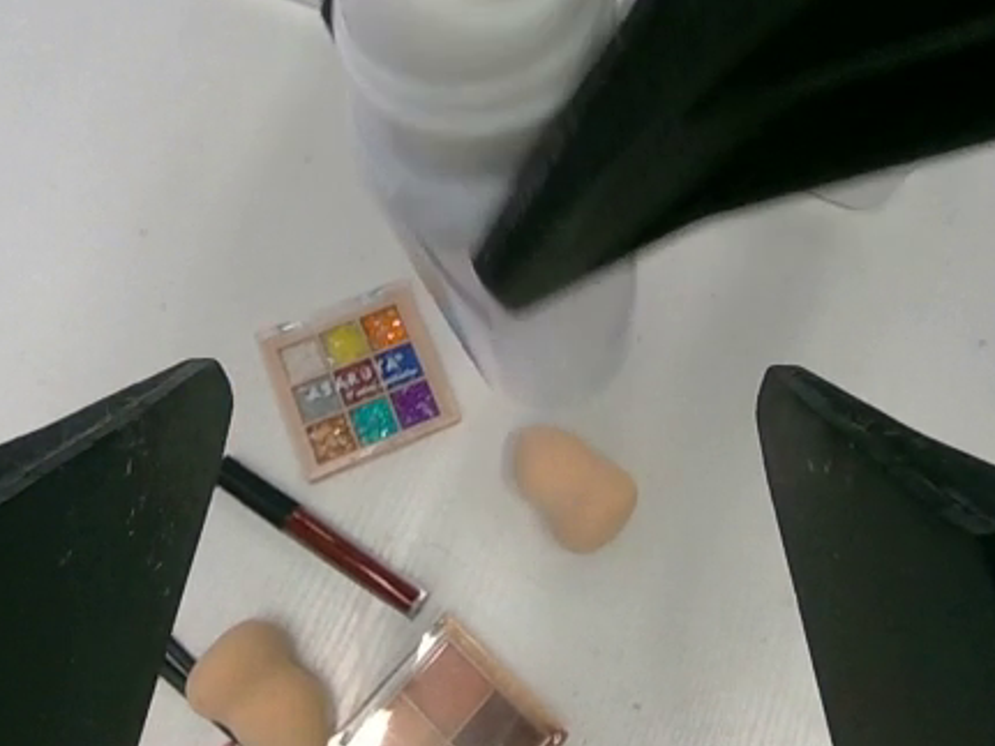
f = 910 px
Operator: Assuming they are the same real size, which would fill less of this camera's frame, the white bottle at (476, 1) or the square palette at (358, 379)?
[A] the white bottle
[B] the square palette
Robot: B
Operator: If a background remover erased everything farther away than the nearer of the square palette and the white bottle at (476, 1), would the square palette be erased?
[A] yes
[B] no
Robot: A
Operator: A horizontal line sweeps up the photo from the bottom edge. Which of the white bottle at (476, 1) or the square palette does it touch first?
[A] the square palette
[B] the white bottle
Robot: A
